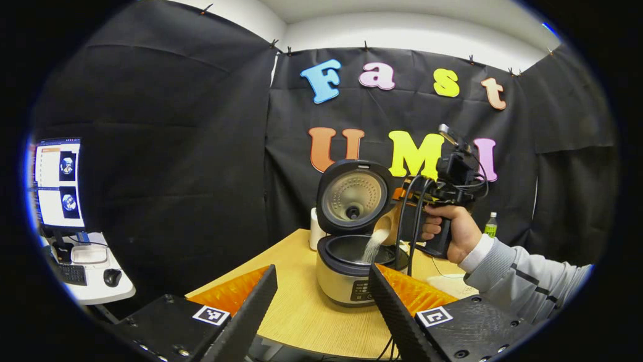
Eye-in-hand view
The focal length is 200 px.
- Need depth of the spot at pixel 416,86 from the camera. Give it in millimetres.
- It's 1002 millimetres away.
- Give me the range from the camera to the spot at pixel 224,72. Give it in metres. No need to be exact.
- Approximately 0.82 metres.
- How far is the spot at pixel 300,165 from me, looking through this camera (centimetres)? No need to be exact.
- Approximately 110 centimetres.
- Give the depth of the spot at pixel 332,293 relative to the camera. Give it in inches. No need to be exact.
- About 15 inches from the camera.
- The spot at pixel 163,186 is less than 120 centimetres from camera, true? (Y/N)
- Y.
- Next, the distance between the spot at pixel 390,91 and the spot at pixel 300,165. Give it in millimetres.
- approx 749 millimetres
